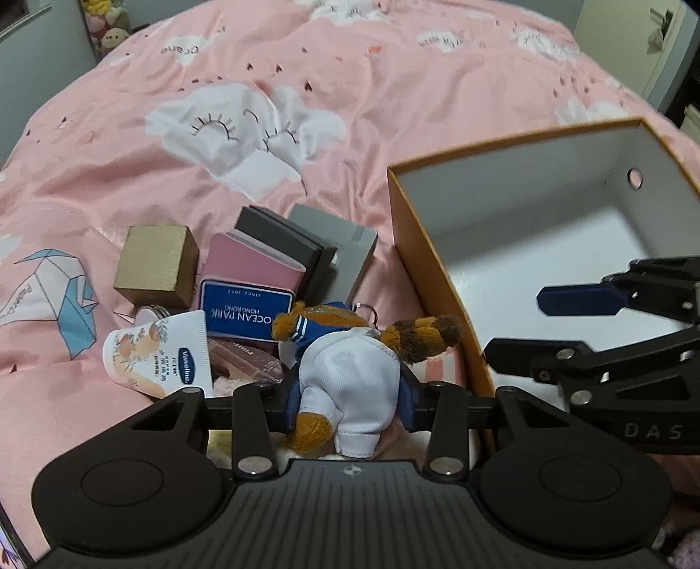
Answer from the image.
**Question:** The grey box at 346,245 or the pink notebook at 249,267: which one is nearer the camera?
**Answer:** pink notebook

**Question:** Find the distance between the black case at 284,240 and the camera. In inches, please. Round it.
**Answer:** 9

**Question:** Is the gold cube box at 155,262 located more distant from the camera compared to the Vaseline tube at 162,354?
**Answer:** yes

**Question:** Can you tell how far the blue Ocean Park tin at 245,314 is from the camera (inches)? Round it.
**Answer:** 8

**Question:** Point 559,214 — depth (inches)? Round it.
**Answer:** 12

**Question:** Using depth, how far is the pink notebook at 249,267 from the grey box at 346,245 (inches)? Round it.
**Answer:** 3

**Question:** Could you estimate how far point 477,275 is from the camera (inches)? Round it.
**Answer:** 11

